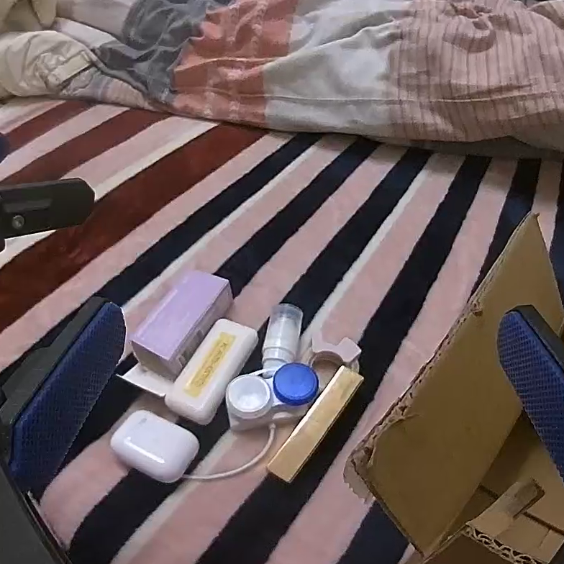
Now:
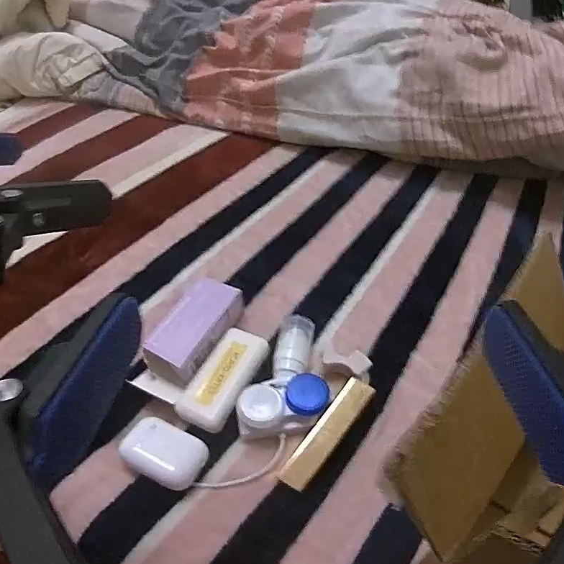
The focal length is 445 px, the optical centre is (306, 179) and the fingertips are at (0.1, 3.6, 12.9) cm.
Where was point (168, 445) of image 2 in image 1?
[158, 438]
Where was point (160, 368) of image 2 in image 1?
[149, 361]
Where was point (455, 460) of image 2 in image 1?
[431, 454]
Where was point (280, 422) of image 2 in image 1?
[268, 413]
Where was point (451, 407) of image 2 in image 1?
[420, 399]
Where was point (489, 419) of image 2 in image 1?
[469, 411]
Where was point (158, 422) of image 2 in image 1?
[148, 415]
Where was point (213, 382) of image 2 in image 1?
[201, 373]
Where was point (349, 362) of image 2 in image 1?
[338, 350]
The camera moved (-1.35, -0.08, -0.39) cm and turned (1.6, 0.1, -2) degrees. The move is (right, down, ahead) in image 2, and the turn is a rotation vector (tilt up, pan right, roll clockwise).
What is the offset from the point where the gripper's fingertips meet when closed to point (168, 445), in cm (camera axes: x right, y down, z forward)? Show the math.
In image 1: (158, 438)
Lens distortion: too large to triangulate
Depth ≈ 23.2 cm
Right of the camera ≈ -8.6 cm
Down from the camera ≈ 16.7 cm
Offset = (right, down, depth) - fingertips = (-8.6, 16.7, 23.2) - (0.1, 3.6, 12.9) = (-8.7, 13.1, 10.3) cm
Between the fingers? no
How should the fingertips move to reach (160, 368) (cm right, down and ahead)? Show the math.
In image 1: (149, 361)
Lens distortion: too large to triangulate
Depth ≈ 28.5 cm
Right of the camera ≈ -10.5 cm
Down from the camera ≈ 13.5 cm
Offset = (right, down, depth) - fingertips = (-10.5, 13.5, 28.5) - (0.1, 3.6, 12.9) = (-10.6, 9.9, 15.6) cm
Between the fingers? no
